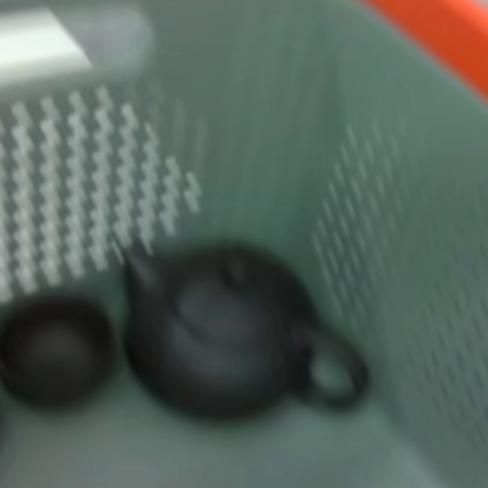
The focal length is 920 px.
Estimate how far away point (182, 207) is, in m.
0.395
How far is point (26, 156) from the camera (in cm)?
33.4
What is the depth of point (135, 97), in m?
0.346
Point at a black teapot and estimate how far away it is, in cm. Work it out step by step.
Pixel: (227, 335)
Edges: (127, 333), (327, 330)
Span in pixels = √((327 − 127)² + (333 − 330)²) = 200 px
Real span ≈ 8.2 cm
Depth = focal length × real span / span in pixels = 920 × 8.2 / 200 = 37.7 cm
